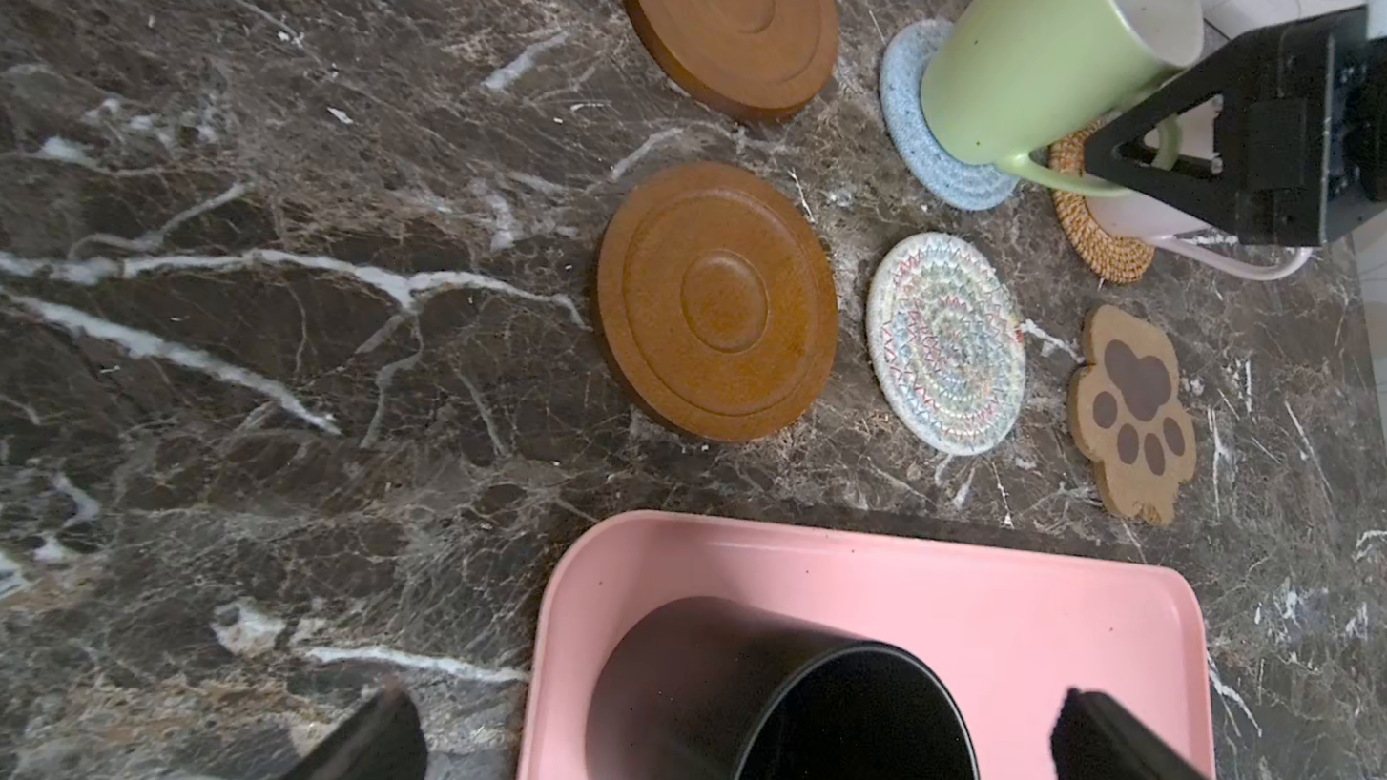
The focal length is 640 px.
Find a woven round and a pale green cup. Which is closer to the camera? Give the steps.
Woven round: at (942, 313), depth: about 32.5 cm
Pale green cup: at (1083, 23), depth: about 25.6 cm
Comparison: 25.6 < 32.5
Closer: pale green cup
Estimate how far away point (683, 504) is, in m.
0.249
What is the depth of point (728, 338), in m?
0.261
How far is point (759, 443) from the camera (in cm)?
26.9
